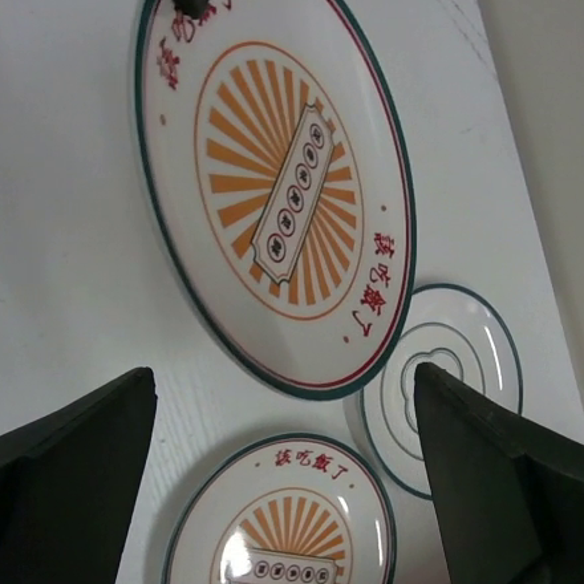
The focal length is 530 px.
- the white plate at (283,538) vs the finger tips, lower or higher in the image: lower
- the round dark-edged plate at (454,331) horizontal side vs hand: right
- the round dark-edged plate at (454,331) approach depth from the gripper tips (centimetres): 20.0
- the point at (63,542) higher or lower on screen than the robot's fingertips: lower
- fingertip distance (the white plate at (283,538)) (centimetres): 26.2
